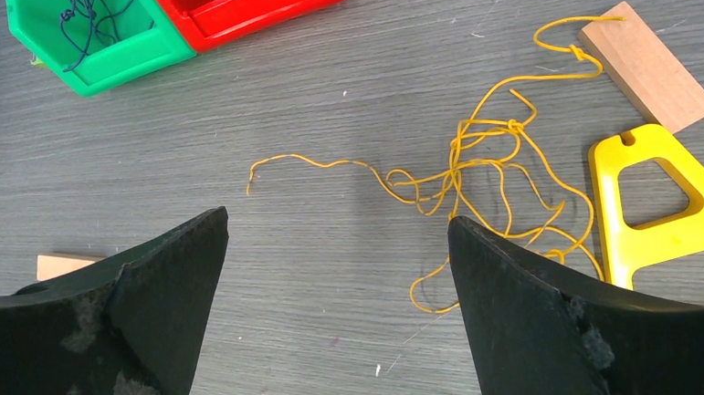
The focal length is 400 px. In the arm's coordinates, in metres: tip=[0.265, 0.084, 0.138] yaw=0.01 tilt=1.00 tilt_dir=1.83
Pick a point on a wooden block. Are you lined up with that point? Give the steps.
Wooden block: pixel (665, 93)
Where the gripper would land, going straight down: (405, 215)
Error right in the image ≈ 0.143 m
Error up in the image ≈ 0.067 m
Image right, in the arm's axes = (cos(yaw), sin(yaw)) = (cos(0.01), sin(0.01)) = (1.000, 0.010)
Image up, in the arm's axes = (-sin(yaw), cos(yaw)) = (-0.010, 1.000)
Move = error right × image right + error up × image up = 0.143 × (1.000, 0.010) + 0.067 × (-0.010, 1.000) = (0.142, 0.068) m
New position = tip + move = (0.265, 0.084) + (0.142, 0.068) = (0.407, 0.152) m
Length of the move = √(0.142² + 0.068²) = 0.157 m
Lined up (within 0.02 m)? 0.157 ≥ 0.02, so no
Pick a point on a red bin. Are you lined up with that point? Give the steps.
Red bin: pixel (216, 14)
Where the gripper would land, going straight down: (405, 215)
Error right in the image ≈ -0.121 m
Error up in the image ≈ 0.137 m
Image right, in the arm's axes = (cos(yaw), sin(yaw)) = (cos(0.01), sin(0.01)) = (1.000, 0.010)
Image up, in the arm's axes = (-sin(yaw), cos(yaw)) = (-0.010, 1.000)
Move = error right × image right + error up × image up = -0.121 × (1.000, 0.010) + 0.137 × (-0.010, 1.000) = (-0.122, 0.136) m
New position = tip + move = (0.265, 0.084) + (-0.122, 0.136) = (0.143, 0.220) m
Length of the move = √((-0.122)² + 0.136²) = 0.183 m
Lined up (within 0.02 m)? 0.183 ≥ 0.02, so no
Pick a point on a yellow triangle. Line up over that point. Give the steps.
Yellow triangle: pixel (644, 244)
Where the gripper would land, going straight down: (405, 215)
Error right in the image ≈ 0.130 m
Error up in the image ≈ -0.013 m
Image right, in the arm's axes = (cos(yaw), sin(yaw)) = (cos(0.01), sin(0.01)) = (1.000, 0.010)
Image up, in the arm's axes = (-sin(yaw), cos(yaw)) = (-0.010, 1.000)
Move = error right × image right + error up × image up = 0.130 × (1.000, 0.010) + (-0.013) × (-0.010, 1.000) = (0.130, -0.012) m
New position = tip + move = (0.265, 0.084) + (0.130, -0.012) = (0.395, 0.072) m
Length of the move = √(0.130² + (-0.012)²) = 0.131 m
Already lined up (within 0.02 m)? 0.131 ≥ 0.02, so no
